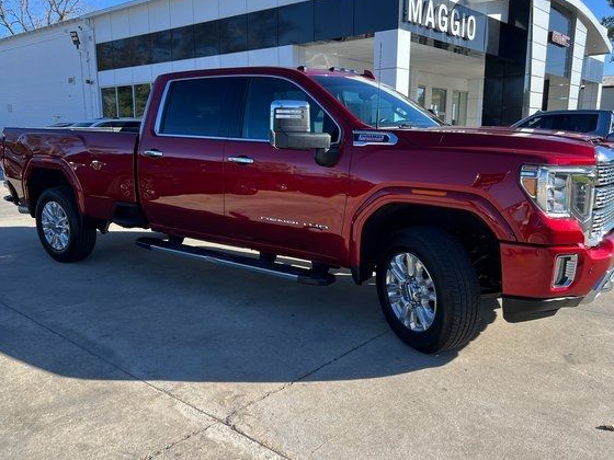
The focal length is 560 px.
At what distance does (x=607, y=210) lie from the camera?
378cm

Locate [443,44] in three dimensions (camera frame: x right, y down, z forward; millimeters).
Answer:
(3904, -5315, 16086)

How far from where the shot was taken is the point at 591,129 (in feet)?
37.9

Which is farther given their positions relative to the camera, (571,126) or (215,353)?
(571,126)

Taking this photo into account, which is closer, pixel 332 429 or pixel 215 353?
pixel 332 429

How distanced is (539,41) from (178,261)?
17466 millimetres

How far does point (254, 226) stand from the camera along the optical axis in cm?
473

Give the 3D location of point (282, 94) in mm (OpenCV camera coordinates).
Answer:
(-204, -1121, 4651)

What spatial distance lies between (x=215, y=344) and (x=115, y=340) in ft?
2.50

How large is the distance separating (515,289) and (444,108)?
74.3 ft

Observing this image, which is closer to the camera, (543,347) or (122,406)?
(122,406)

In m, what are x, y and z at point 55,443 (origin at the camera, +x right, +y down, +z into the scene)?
(-1.29, 1.09, 2.87)

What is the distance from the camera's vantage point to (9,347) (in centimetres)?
404

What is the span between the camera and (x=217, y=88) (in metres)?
5.13

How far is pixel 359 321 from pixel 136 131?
3.14m

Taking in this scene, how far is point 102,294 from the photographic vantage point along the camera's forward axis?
17.4ft

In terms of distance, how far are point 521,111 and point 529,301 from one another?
1719cm

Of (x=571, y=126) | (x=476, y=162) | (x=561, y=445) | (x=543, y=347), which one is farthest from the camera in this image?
(x=571, y=126)

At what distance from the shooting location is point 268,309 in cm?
487

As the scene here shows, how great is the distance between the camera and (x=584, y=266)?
337 cm

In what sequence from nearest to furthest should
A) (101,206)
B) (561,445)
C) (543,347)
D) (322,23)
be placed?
(561,445) < (543,347) < (101,206) < (322,23)

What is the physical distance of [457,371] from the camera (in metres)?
3.70

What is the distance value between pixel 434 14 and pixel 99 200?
39.4ft
